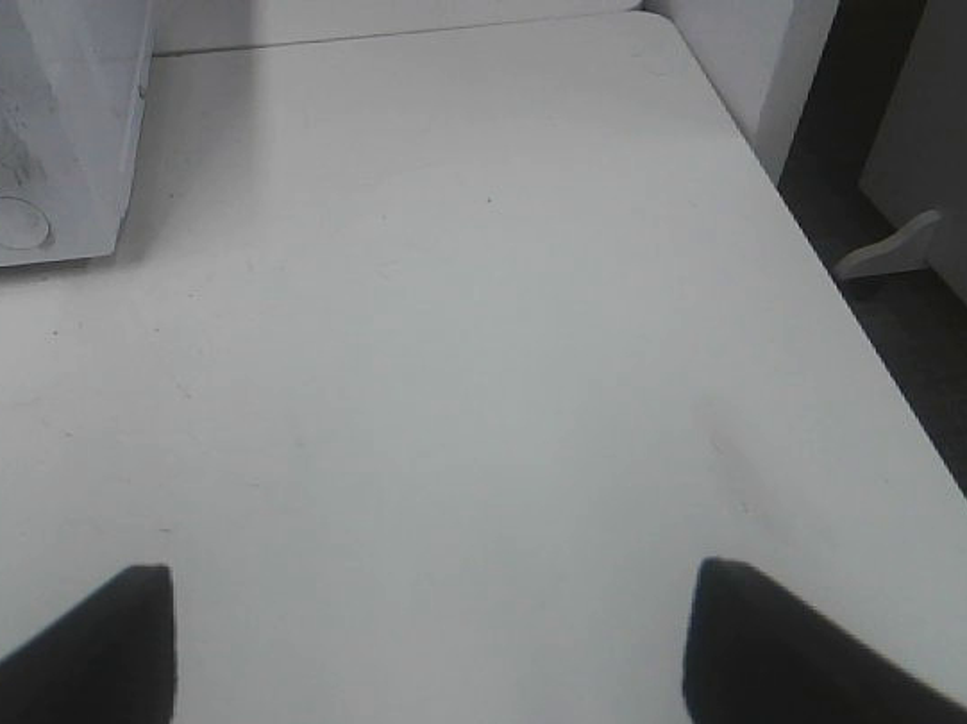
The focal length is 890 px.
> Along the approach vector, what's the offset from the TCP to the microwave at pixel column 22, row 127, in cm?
Roughly 36.3 cm ahead of the tips.
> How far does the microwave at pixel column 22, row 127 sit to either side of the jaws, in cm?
Best guess: 19.4 cm to the left.
